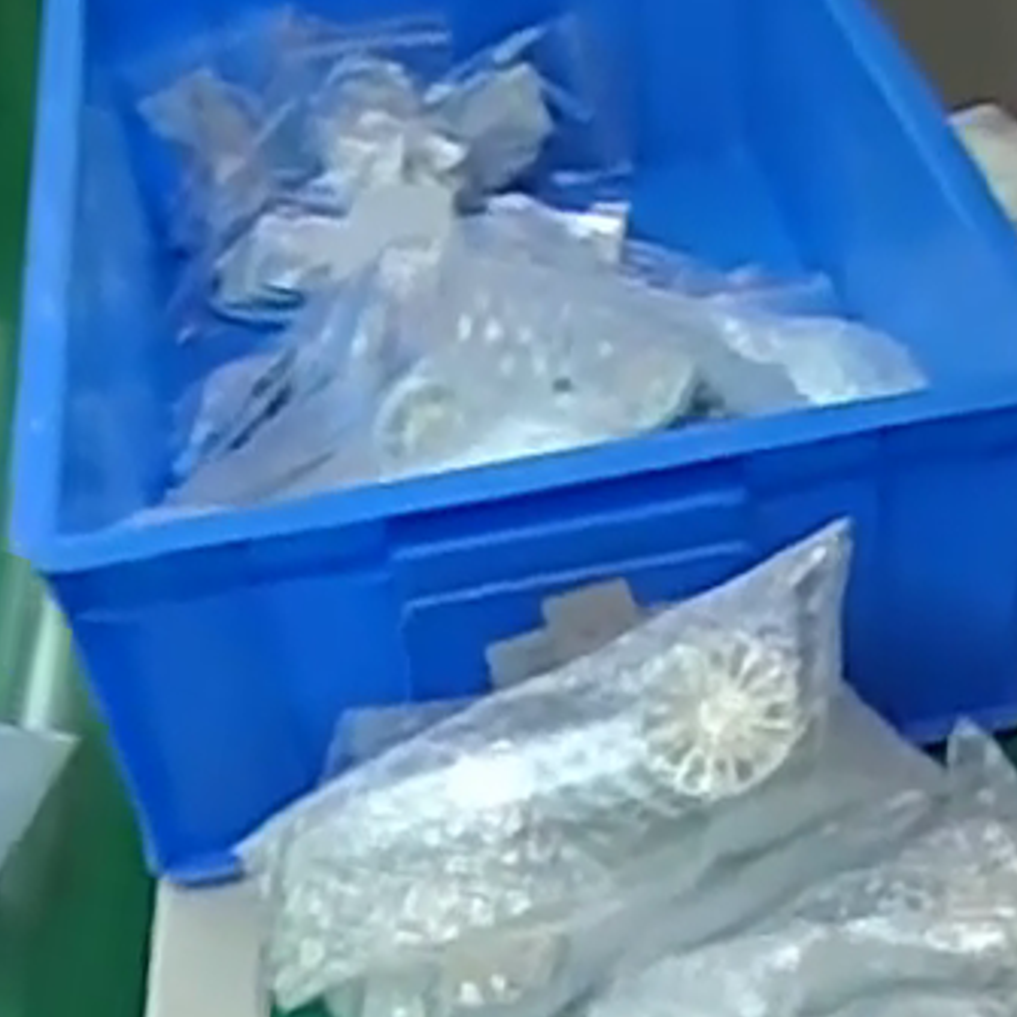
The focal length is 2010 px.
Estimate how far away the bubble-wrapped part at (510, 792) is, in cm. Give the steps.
Endpoints: (269, 930), (842, 651)
Actual size ≈ 19.4 cm
Size in the image = √((842 − 269)² + (930 − 651)²) = 637 px
Distance = focal length × actual size / size in the image = 2010 × 19.4 / 637 = 61.2 cm
